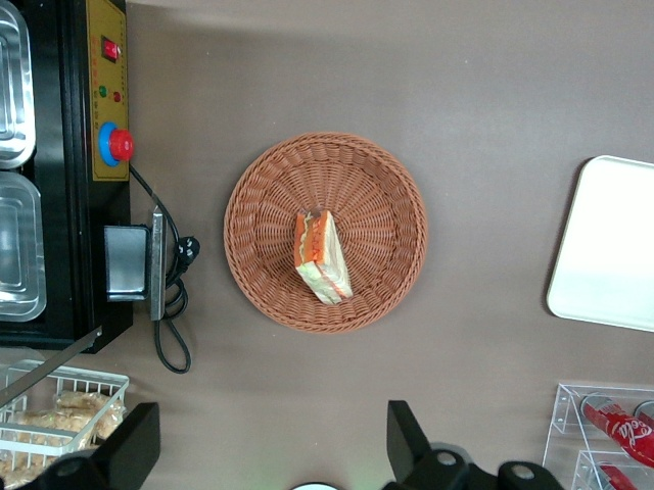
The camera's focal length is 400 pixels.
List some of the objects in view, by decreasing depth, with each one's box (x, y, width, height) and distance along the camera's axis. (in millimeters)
1. clear acrylic rack: [543, 384, 111, 106]; 702 mm
2. white rectangular tray: [547, 156, 107, 175]; 645 mm
3. packaged bread: [55, 391, 71, 48]; 617 mm
4. round brown wicker basket: [224, 133, 203, 200]; 605 mm
5. red soda can: [580, 394, 74, 74]; 589 mm
6. packaged bread: [9, 408, 88, 42]; 584 mm
7. clear plastic container: [0, 172, 47, 150]; 502 mm
8. white plastic basket: [0, 360, 129, 110]; 500 mm
9. packaged bread: [294, 210, 59, 94]; 498 mm
10. black machine: [0, 0, 133, 351]; 474 mm

